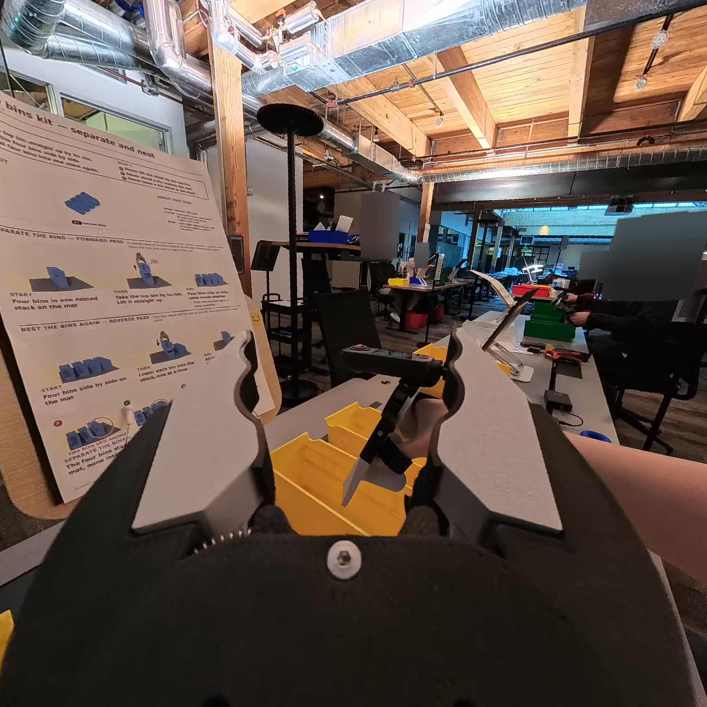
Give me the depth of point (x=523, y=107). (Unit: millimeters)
Roughly 4574 millimeters.

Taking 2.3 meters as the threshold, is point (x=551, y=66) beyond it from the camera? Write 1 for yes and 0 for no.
1

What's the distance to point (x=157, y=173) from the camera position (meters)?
Roughly 0.437 meters.

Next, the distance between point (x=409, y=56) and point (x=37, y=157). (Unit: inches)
Roughly 115.7 inches.

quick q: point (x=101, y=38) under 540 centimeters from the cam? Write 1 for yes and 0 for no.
1

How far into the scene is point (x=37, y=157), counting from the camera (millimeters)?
Roughly 330 millimeters.

